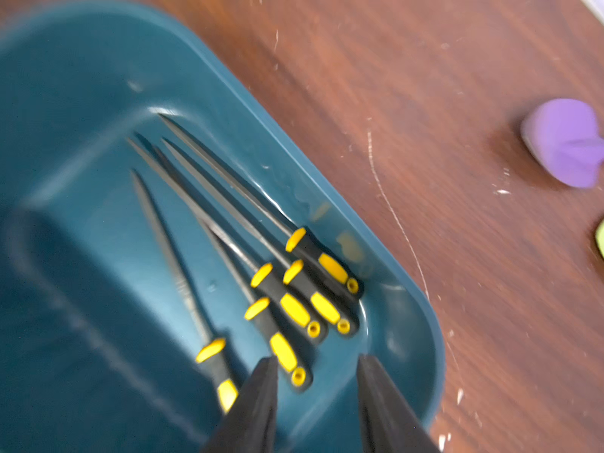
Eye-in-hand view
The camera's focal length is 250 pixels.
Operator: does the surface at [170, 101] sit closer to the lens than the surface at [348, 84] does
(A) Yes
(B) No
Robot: A
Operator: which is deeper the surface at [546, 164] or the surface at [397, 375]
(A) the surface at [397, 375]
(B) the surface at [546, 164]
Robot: B
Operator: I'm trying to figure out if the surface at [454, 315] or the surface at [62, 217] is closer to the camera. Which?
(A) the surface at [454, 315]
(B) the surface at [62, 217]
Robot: B
